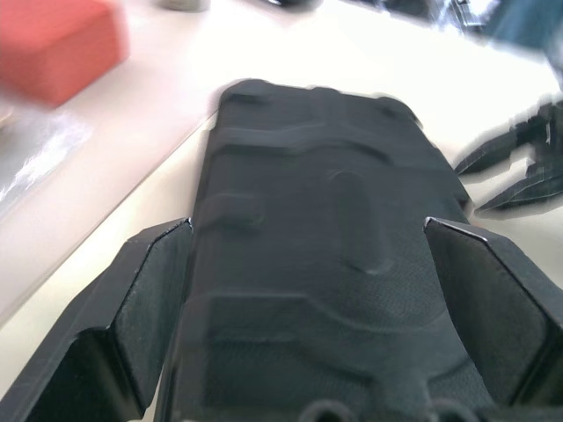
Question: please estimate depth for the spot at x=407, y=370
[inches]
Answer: 4.7 inches.

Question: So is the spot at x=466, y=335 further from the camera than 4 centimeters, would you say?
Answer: Yes.

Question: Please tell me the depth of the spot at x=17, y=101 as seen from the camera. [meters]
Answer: 0.253 meters.

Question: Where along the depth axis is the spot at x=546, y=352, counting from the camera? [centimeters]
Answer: 6.0 centimeters.

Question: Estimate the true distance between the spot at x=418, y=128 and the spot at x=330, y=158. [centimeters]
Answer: 8.1 centimeters.

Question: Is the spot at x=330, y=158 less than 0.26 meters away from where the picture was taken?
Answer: Yes.

